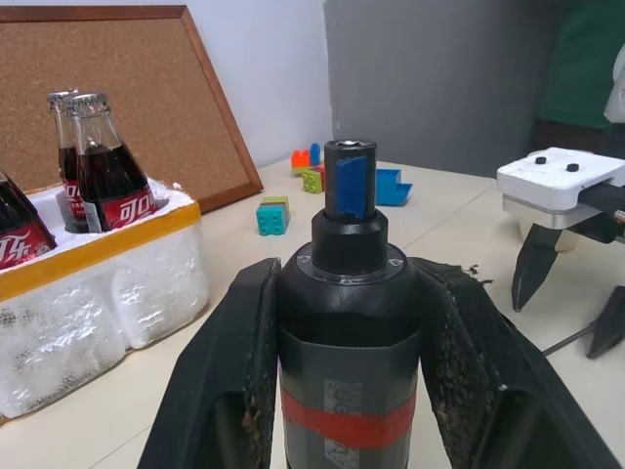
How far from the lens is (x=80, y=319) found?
9.99 inches

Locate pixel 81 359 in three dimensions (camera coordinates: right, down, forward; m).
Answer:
(-0.158, 0.084, 0.262)

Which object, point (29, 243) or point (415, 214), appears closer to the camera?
point (29, 243)

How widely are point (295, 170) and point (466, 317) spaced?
61.3 cm

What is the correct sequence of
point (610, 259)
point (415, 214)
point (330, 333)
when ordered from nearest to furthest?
1. point (330, 333)
2. point (610, 259)
3. point (415, 214)

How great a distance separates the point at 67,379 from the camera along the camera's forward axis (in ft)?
0.85

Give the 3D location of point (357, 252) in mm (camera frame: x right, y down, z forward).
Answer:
(9, 3, 79)

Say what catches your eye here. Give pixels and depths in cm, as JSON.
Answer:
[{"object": "electric screwdriver", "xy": [350, 323], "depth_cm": 7.6}]

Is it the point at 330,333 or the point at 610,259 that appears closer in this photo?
the point at 330,333

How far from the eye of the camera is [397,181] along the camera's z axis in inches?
20.08

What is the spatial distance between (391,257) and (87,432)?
24.6 centimetres

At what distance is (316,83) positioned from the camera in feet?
2.74

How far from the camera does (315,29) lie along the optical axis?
0.80 metres

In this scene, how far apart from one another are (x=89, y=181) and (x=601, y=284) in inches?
15.80

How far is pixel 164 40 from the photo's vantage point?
1.794 feet

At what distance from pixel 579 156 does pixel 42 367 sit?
360 mm

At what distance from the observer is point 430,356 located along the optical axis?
83mm

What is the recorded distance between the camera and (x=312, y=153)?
0.66 m
